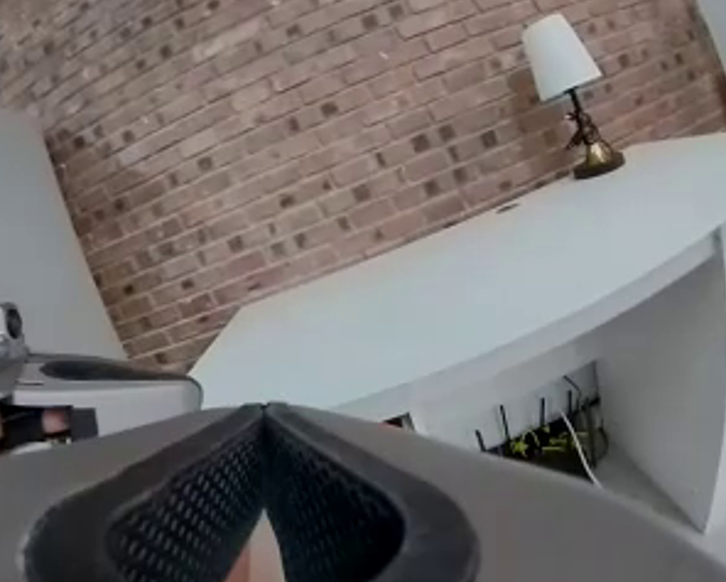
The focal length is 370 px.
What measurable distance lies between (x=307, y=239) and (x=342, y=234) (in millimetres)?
94

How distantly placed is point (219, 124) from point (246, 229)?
0.308 m

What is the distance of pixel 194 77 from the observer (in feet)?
2.749

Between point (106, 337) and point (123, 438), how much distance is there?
1.047 meters

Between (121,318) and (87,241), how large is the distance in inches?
10.51

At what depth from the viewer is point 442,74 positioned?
91.8 centimetres

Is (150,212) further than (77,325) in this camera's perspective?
Yes

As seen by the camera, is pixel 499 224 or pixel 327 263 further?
pixel 327 263

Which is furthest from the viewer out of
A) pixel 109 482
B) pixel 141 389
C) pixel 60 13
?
pixel 60 13

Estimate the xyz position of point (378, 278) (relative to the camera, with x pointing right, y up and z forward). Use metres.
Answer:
(0.035, 0.026, 0.823)

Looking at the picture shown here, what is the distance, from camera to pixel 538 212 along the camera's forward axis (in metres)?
0.810

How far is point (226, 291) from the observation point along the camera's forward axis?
100.4 centimetres

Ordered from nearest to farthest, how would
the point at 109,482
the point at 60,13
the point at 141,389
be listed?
the point at 109,482 → the point at 141,389 → the point at 60,13

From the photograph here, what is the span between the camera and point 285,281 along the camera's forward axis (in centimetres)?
101.3

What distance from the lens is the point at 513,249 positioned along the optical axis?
67.3cm

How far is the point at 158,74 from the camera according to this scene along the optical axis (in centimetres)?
82.0

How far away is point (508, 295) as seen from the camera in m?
0.513

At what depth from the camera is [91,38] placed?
0.754 meters

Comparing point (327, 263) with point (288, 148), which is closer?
point (288, 148)

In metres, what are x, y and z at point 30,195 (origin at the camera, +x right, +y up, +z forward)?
(-0.844, 0.219, 0.678)

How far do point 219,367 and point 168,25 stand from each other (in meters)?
0.960

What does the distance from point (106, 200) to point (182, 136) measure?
315 millimetres

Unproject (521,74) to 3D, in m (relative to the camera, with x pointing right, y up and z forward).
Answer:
(0.478, 0.580, 0.941)
